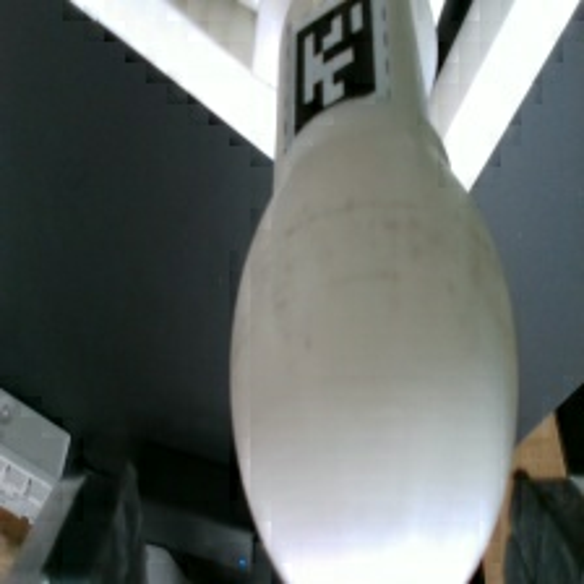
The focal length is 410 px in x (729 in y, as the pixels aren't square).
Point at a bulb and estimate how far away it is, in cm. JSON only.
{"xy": [366, 340], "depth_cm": 6.7}
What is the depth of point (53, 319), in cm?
33.1
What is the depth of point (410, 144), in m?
0.079
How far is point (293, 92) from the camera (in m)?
0.102
